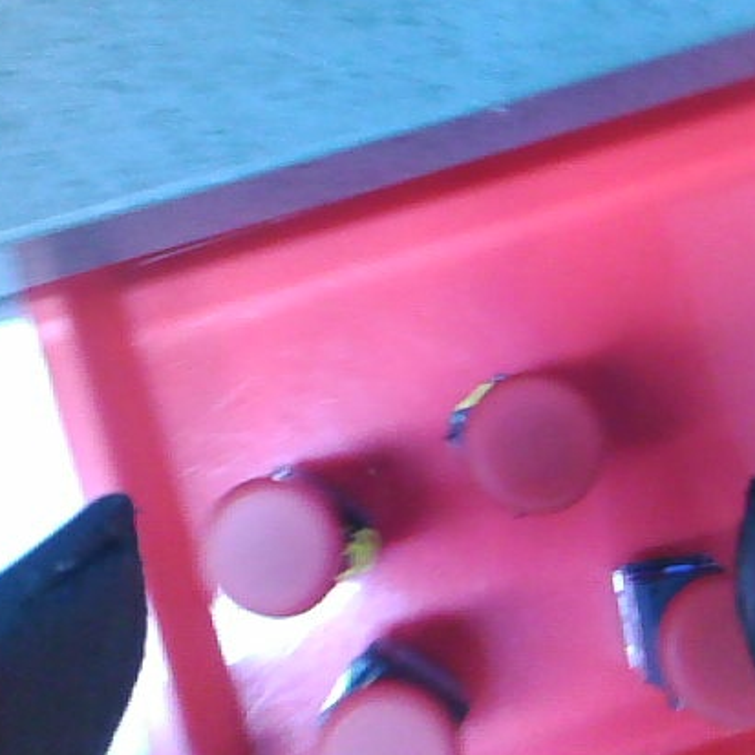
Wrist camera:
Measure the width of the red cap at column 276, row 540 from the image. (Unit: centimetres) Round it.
about 4 centimetres
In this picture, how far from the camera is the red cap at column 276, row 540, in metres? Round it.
about 0.24 metres
